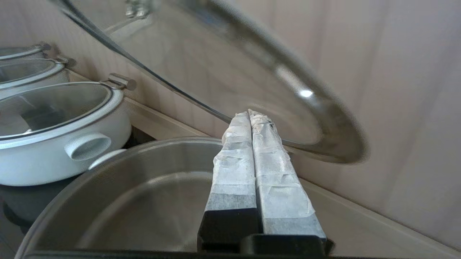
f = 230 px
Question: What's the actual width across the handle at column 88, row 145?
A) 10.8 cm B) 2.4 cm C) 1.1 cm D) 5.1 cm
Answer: D) 5.1 cm

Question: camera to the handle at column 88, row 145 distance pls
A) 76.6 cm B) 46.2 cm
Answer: B) 46.2 cm

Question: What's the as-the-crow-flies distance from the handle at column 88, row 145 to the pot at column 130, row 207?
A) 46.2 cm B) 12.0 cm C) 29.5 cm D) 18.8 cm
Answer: D) 18.8 cm

